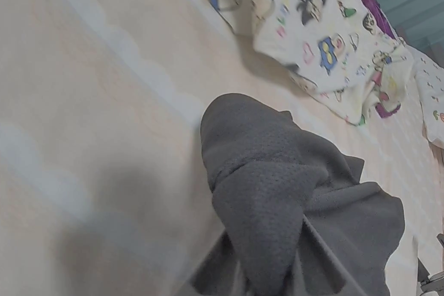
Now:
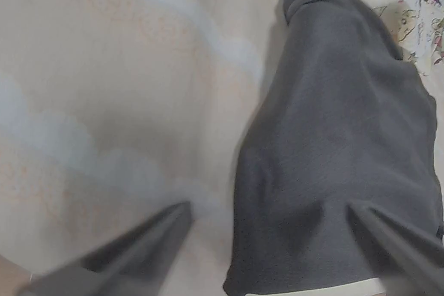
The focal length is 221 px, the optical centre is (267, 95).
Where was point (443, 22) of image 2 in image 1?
[388, 56]
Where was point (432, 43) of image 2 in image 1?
[367, 79]
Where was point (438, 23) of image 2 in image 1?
[382, 57]
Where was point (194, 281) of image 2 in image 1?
out of view
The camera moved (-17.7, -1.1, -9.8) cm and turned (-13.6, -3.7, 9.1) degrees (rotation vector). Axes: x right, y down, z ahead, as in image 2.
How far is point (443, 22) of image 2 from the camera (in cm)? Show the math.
Same point in image 1: (388, 56)
Lens distortion: too large to triangulate
Depth by eye ≈ 37.2 cm
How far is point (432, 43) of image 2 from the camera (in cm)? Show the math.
Same point in image 1: (367, 79)
Lens distortion: too large to triangulate
Depth by eye ≈ 37.7 cm
